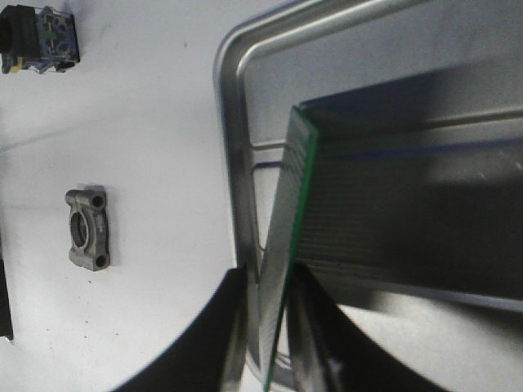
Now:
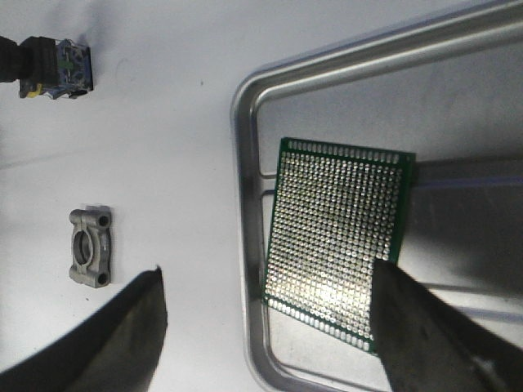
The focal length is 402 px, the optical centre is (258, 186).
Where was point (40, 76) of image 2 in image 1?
[20, 48]
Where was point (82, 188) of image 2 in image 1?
[77, 167]
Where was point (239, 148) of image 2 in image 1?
[226, 116]
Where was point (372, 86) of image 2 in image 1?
[372, 32]
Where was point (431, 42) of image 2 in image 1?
out of view
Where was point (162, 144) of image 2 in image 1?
[149, 117]
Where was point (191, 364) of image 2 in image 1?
hidden
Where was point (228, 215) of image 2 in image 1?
[219, 192]
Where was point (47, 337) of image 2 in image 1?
[57, 319]
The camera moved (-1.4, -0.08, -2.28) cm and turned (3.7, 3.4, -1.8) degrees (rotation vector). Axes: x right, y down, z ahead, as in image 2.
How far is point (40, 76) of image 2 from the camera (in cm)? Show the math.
Same point in image 1: (20, 48)
Lens distortion: small
Corrected for the turn = (20, 48) rotated by (-3.7, -3.4, 1.8) degrees = (-4, 64)
Parallax in x = -4 - 40 = -44 px
Pixels from centre = -4 - 258 = -262 px
Depth = (focal length · move right - pixels from centre · move ahead) / parallax = (402 · (-1.4) - (-262) · (-2.28)) / (-44) = (-562.8 - 597.36) / (-44) = -1160.16 / (-44) = 26.4 cm
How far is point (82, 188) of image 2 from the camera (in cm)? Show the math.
Same point in image 1: (77, 167)
Lens distortion: small
Corrected for the turn = (77, 167) rotated by (-3.7, -3.4, 1.8) degrees = (48, 187)
Parallax in x = 48 - 82 = -34 px
Pixels from centre = 48 - 258 = -210 px
Depth = (focal length · move right - pixels from centre · move ahead) / parallax = (402 · (-1.4) - (-210) · (-2.28)) / (-34) = (-562.8 - 478.8) / (-34) = -1041.6 / (-34) = 30.6 cm
